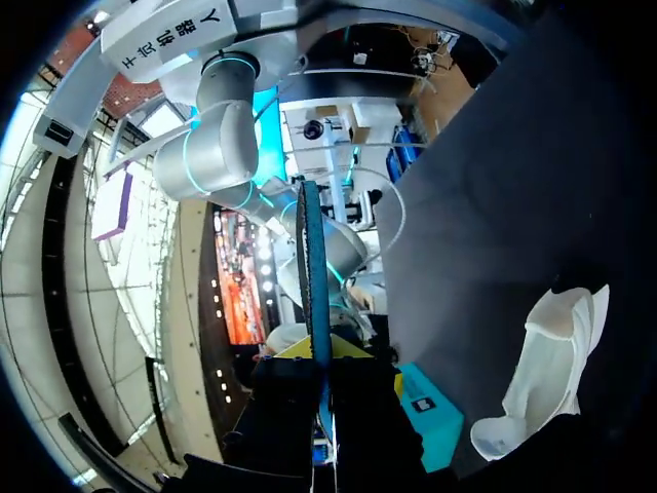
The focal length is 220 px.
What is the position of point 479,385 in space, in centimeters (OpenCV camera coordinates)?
(31.2, 27.3, 29.6)

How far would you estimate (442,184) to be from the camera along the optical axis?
1.337 feet

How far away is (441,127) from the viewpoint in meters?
1.31

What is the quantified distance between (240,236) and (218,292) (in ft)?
6.26

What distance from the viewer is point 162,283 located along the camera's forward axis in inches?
185.17

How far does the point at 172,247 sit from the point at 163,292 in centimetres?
129.7

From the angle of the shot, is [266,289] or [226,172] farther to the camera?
[266,289]

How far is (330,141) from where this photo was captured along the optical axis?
2.39m

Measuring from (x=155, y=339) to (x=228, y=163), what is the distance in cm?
674.5

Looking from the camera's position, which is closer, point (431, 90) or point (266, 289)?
point (431, 90)

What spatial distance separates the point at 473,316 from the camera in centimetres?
34.4

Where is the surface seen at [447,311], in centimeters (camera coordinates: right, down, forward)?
(28.9, 14.4, 45.1)

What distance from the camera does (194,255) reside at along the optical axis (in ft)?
17.84

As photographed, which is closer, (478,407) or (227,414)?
(478,407)

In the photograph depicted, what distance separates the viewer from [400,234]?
2.333 feet

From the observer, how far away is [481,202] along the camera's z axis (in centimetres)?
29.5

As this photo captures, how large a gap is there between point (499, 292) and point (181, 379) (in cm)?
697.0
